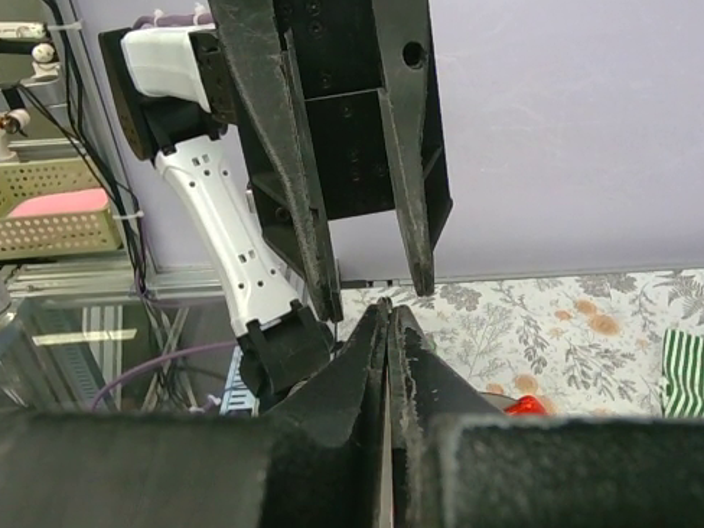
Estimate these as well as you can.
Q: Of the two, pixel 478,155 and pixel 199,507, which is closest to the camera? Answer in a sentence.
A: The nearer to the camera, of pixel 478,155 and pixel 199,507, is pixel 199,507.
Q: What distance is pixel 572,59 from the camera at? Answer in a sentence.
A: Pixel 572,59 has a depth from the camera of 714 mm.
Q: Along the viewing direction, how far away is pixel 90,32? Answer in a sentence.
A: Pixel 90,32 appears at a camera distance of 700 mm.
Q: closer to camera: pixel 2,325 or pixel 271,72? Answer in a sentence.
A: For pixel 2,325 versus pixel 271,72, closer to the camera is pixel 271,72.
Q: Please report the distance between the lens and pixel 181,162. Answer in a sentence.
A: The estimated depth of pixel 181,162 from the camera is 539 mm.
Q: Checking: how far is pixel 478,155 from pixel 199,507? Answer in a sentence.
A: Going straight from pixel 478,155 to pixel 199,507 covers 802 mm.
